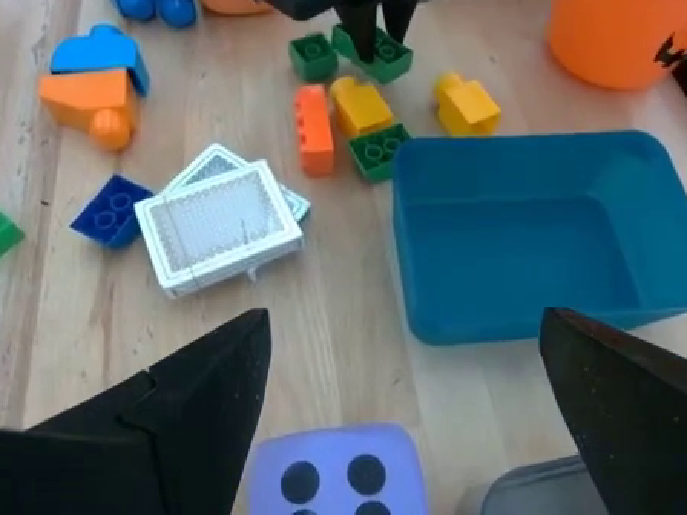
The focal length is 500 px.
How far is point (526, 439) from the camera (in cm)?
29.9
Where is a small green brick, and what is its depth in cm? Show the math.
Location: (312, 52)
Opposite edges: (306, 35), (321, 80)
Apparent size = sqrt((321 - 306)**2 + (80 - 35)**2) = 47 px
Actual size ~ 4.1 cm
Depth = focal length * actual size / apparent size = 500 * 4.1 / 47 = 43.6 cm
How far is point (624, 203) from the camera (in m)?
0.36
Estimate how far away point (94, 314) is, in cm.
31.9
